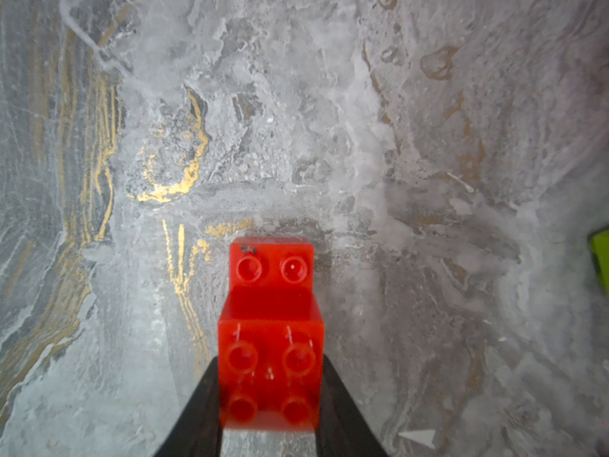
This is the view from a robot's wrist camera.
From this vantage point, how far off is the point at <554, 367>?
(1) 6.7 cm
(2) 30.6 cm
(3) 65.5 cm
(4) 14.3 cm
(4)
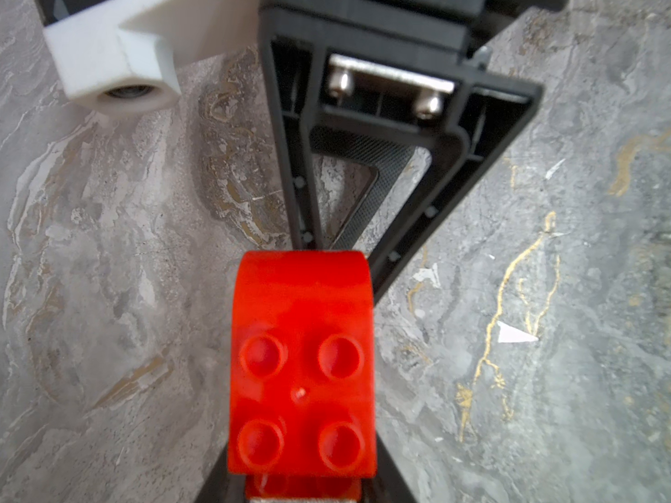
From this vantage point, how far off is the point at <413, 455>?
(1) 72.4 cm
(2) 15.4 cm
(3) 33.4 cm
(2)
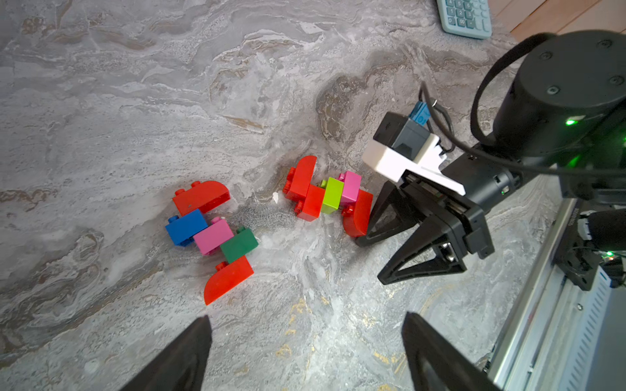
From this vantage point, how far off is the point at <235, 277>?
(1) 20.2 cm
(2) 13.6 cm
(1)
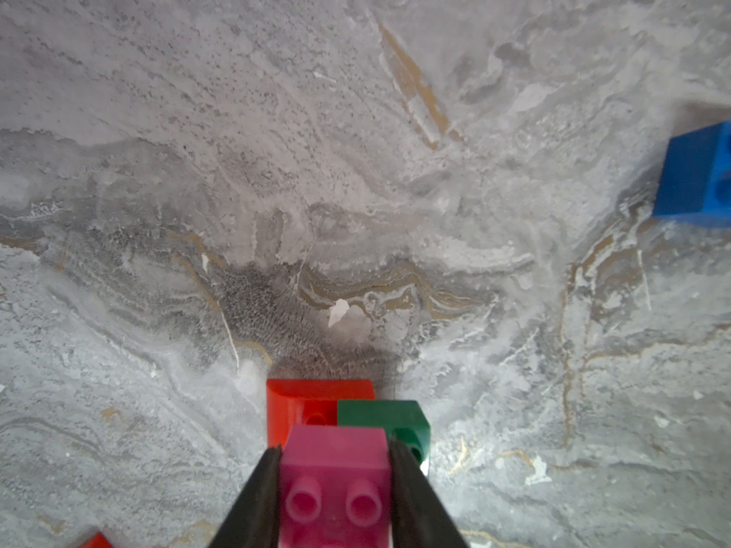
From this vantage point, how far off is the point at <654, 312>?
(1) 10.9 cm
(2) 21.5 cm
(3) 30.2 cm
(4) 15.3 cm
(4)
